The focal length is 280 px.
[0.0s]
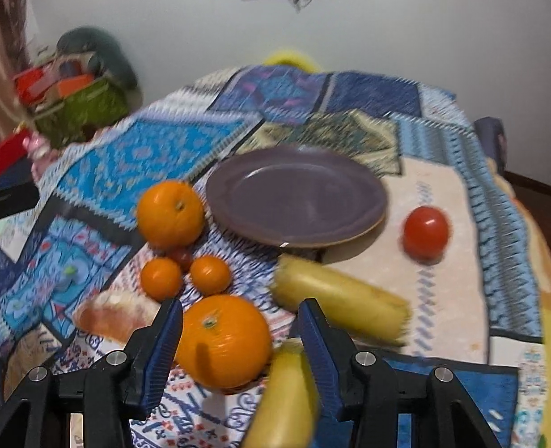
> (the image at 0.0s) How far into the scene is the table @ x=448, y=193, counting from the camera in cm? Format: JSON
{"answer_cm": 29.4}
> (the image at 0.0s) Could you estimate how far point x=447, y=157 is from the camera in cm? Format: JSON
{"answer_cm": 38.1}
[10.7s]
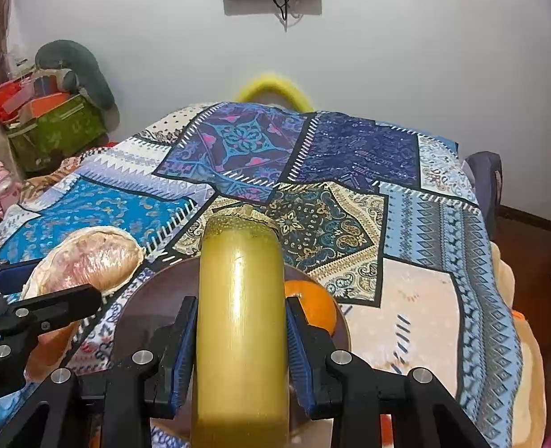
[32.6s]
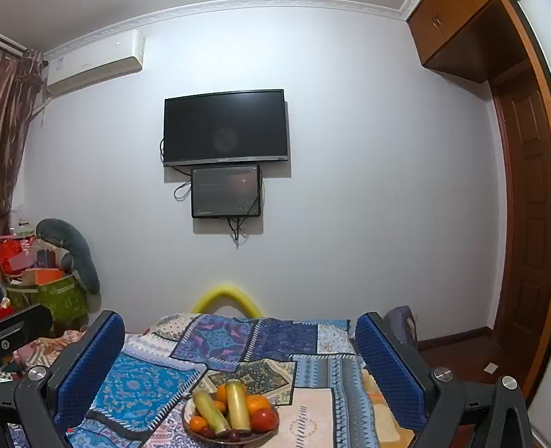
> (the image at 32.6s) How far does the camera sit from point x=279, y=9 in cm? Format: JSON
{"answer_cm": 154.7}
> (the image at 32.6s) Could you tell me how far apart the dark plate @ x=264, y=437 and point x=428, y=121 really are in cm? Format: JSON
{"answer_cm": 195.3}
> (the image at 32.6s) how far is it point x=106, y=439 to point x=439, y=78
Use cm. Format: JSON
{"answer_cm": 250.6}
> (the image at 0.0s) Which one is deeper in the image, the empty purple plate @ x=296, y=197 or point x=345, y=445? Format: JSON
{"answer": "empty purple plate @ x=296, y=197"}
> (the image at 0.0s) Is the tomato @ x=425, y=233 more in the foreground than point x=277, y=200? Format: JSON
{"answer": true}
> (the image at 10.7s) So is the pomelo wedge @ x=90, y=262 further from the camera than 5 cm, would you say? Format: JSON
{"answer": true}
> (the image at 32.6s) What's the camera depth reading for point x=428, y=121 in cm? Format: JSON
{"answer_cm": 160.8}
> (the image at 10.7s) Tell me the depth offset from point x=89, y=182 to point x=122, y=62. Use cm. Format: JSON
{"answer_cm": 71.8}
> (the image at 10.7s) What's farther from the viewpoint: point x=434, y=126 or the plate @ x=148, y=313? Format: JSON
{"answer": "point x=434, y=126"}
